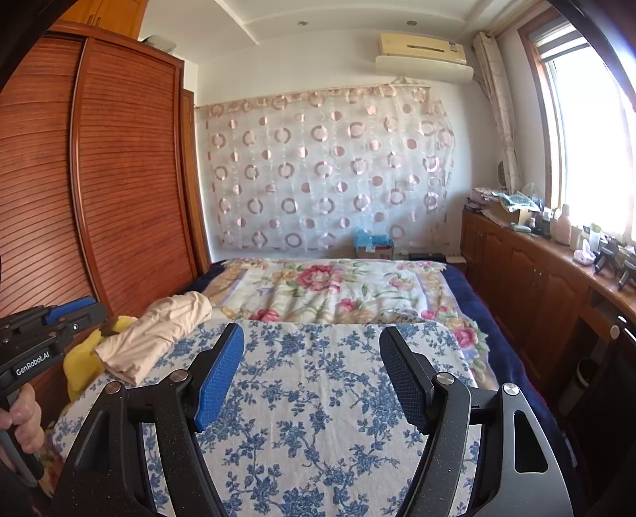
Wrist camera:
Operator: Let me check the distance from the crumpled beige garment near (158, 338) to the blue-flowered cloth near (318, 397). A rough figure will do. Answer in a sentence.
Robot: The crumpled beige garment near (158, 338) and the blue-flowered cloth near (318, 397) are 1 ft apart.
Operator: What is the depth value of the blue-flowered cloth near (318, 397)? A rough figure will do. Answer in a sentence.
Robot: Looking through the camera, the blue-flowered cloth near (318, 397) is about 1 ft away.
Operator: Estimate the true distance between pixel (469, 226) and pixel (439, 228). A rough figure will do. Tell me briefly.
Robot: The 3D distance between pixel (469, 226) and pixel (439, 228) comes to 1 ft.
Operator: From the camera, how far is pixel (169, 273)? A rough figure will do. Answer in a sentence.
Robot: In this image, the depth of pixel (169, 273) is roughly 4 ft.
Operator: Checking: how far is pixel (469, 226) from my camera right now? A rough figure will do. Tell me briefly.
Robot: The distance from the camera to pixel (469, 226) is 6 ft.
Operator: Work out which of pixel (439, 246) and the crumpled beige garment near (158, 338) is closer to the camera. Answer in a sentence.
Robot: Of pixel (439, 246) and the crumpled beige garment near (158, 338), the camera is closer to the crumpled beige garment near (158, 338).
Operator: camera to pixel (204, 145) distance pls
A rough figure will do. Tell me briefly.
Robot: Looking through the camera, pixel (204, 145) is about 7 ft away.
